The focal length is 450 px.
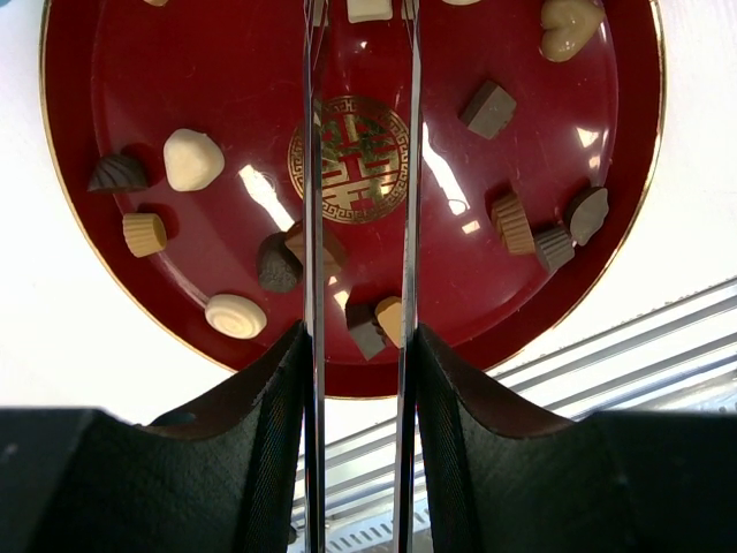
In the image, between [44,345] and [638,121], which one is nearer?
[638,121]

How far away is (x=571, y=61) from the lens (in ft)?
0.722

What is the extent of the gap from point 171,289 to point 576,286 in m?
0.246

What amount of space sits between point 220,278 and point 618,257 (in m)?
0.247

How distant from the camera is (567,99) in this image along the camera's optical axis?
0.228 meters

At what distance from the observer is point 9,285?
0.976ft

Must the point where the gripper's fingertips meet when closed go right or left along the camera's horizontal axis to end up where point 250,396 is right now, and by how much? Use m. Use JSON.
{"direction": "left", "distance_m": 0.019}

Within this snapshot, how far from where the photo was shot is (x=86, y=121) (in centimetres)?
23.6

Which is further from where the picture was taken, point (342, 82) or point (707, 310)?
point (707, 310)

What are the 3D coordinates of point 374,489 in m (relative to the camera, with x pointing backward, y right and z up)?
(-0.385, 0.004, -0.180)

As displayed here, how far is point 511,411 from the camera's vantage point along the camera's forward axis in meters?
0.078

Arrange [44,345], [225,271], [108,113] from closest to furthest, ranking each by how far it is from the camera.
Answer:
[108,113] < [225,271] < [44,345]

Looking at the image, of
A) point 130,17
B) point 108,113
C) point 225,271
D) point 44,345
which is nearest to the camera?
point 130,17

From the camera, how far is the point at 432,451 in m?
0.101

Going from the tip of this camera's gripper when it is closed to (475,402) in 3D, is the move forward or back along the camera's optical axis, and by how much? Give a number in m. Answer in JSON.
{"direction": "back", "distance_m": 0.065}

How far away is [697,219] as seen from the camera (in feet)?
0.858

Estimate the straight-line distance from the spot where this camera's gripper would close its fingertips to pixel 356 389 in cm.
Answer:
16.3

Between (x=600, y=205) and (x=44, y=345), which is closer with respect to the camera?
(x=600, y=205)

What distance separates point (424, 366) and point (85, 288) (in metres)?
0.271

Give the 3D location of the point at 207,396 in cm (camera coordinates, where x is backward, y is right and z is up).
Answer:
(-8.7, -3.1, -2.3)

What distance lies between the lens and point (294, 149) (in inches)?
9.67

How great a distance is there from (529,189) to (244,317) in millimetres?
188

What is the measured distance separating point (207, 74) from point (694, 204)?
27.8 centimetres

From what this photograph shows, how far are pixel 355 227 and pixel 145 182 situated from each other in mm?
118

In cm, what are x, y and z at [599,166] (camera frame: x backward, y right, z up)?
(-24.3, 12.5, 6.1)

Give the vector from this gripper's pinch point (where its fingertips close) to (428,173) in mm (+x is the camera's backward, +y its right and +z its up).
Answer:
(-101, 36, 76)

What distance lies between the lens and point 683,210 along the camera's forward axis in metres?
0.259
